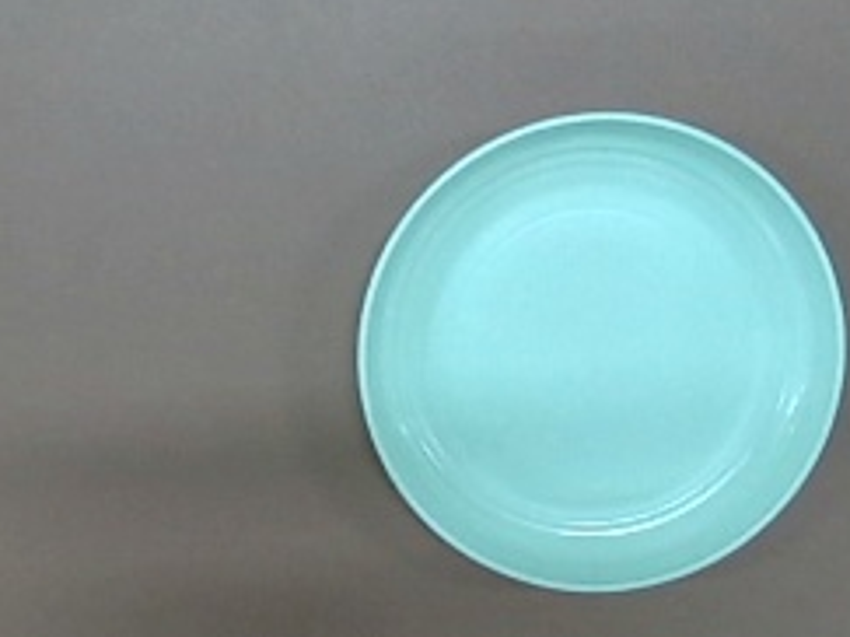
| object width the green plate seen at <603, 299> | 197 millimeters. |
